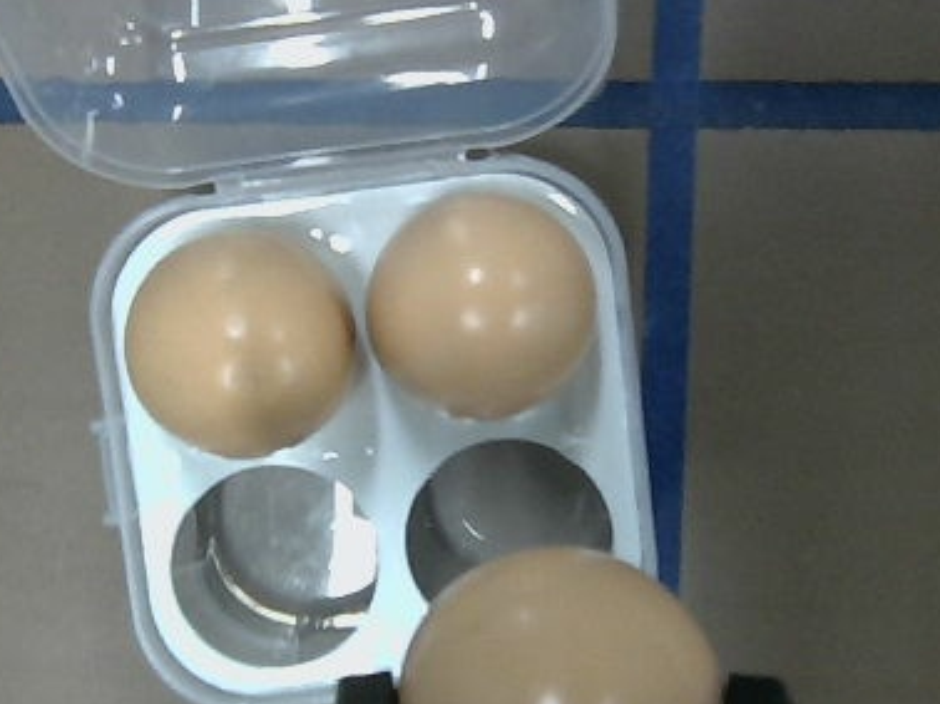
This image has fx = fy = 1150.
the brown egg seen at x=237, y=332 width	4.0 centimetres.
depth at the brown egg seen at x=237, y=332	19.5 centimetres.
